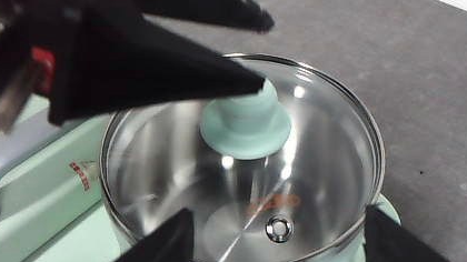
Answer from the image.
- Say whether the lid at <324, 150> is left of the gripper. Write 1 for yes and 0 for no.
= 0
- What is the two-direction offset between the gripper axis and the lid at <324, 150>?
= 1.1 in right; 2.7 in down
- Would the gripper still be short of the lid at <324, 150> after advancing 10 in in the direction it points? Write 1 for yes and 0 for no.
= 0
